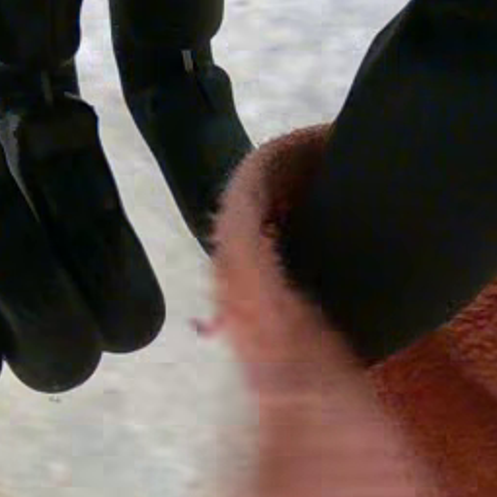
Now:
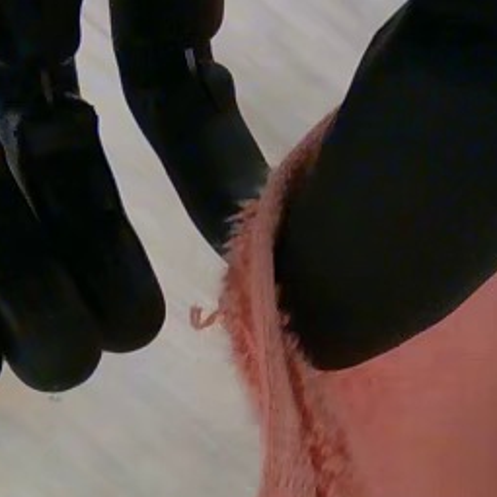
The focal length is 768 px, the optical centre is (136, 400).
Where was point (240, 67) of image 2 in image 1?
hidden
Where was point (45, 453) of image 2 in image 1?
out of view
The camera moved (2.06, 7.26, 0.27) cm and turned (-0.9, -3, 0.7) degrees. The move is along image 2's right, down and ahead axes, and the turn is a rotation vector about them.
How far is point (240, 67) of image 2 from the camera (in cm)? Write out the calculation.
Same point in image 1: hidden, so can't triangulate
Depth by eye: about 57.1 cm
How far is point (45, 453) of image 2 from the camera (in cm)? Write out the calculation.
Same point in image 1: out of view, so can't triangulate
Depth by eye: about 52.5 cm
